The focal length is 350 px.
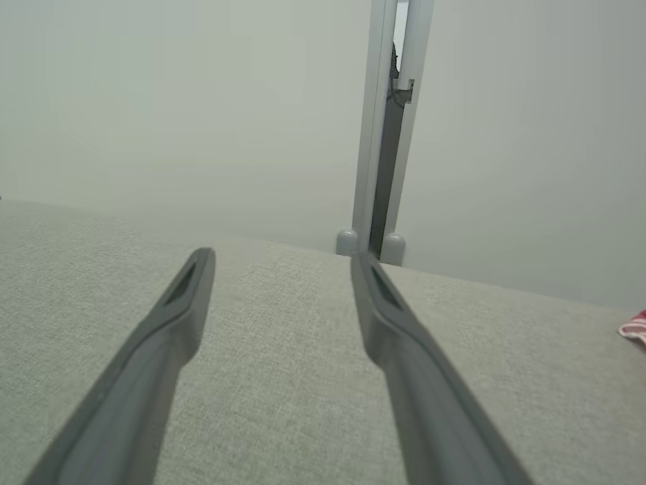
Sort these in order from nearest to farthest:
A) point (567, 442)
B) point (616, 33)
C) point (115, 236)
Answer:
point (567, 442) < point (115, 236) < point (616, 33)

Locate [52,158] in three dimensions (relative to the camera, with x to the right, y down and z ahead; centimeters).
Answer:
(-67.0, -21.2, 80.3)

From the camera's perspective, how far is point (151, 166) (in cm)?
73.3

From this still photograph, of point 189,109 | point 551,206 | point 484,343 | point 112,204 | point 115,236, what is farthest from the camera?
point 112,204

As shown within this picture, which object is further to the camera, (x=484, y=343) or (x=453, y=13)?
(x=453, y=13)

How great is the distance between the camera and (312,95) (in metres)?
0.591

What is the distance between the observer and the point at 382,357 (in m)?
0.082

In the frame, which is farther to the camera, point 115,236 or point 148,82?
point 148,82

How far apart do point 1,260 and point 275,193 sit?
45.7cm

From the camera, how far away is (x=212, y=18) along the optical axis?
58.3 cm

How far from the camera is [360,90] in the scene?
22.43 inches

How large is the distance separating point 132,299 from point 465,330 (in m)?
0.239

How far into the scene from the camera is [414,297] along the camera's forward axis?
276mm

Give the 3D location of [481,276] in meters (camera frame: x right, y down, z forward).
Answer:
(0.283, 0.062, 0.641)

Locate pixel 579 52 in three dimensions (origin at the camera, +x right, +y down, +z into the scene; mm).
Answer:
(332, -245, 485)

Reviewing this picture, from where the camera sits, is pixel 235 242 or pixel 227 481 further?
pixel 235 242

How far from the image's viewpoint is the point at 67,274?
269 mm

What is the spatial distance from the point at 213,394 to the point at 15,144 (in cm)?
103.2

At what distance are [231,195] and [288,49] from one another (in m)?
0.281

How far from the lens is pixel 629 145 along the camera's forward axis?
20.04 inches

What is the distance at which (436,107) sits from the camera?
55.8 centimetres

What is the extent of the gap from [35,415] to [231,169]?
58.3 centimetres

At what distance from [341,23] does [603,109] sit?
38.2 cm
